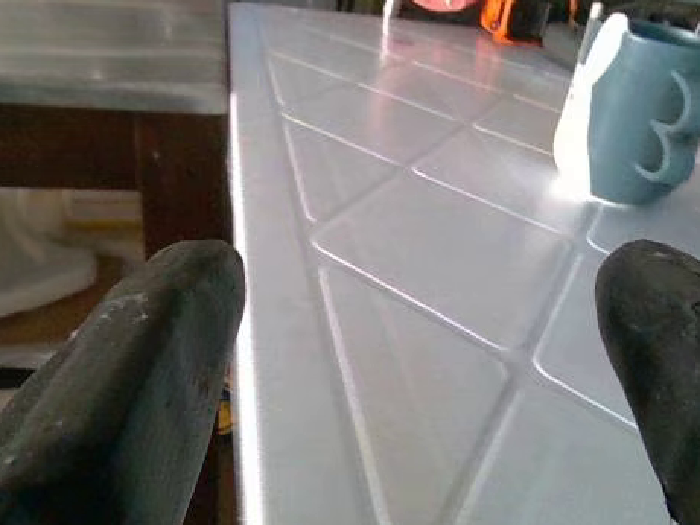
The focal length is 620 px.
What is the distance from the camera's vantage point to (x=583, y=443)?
188mm

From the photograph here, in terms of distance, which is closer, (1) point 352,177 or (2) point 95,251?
(1) point 352,177

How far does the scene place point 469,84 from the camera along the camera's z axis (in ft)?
1.74

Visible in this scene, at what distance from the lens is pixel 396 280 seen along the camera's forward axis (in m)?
0.25

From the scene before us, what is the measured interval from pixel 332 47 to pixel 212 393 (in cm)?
53.5

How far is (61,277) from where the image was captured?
0.90 metres

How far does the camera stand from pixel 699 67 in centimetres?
28.3

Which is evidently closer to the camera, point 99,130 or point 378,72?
point 99,130

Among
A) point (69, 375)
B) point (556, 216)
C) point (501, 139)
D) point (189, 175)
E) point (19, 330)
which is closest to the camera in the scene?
point (69, 375)

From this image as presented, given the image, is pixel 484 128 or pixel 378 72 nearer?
pixel 484 128

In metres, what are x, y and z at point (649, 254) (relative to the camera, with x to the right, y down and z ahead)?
(0.045, -0.001, 0.091)

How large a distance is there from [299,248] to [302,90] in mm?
224

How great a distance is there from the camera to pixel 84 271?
0.91 metres

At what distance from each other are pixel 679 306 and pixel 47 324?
3.015ft

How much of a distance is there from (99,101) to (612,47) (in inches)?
12.74

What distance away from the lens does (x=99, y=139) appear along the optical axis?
17.97 inches

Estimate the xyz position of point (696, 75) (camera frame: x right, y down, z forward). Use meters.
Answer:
(0.169, -0.091, 0.286)

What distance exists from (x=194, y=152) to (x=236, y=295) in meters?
0.39

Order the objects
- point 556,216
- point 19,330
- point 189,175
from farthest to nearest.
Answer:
point 19,330 → point 189,175 → point 556,216

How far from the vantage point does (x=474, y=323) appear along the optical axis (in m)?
0.23

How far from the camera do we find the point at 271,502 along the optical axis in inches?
6.34

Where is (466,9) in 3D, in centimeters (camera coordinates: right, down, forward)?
(14.1, -30.7, 72.6)

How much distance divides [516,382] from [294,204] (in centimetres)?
14.4
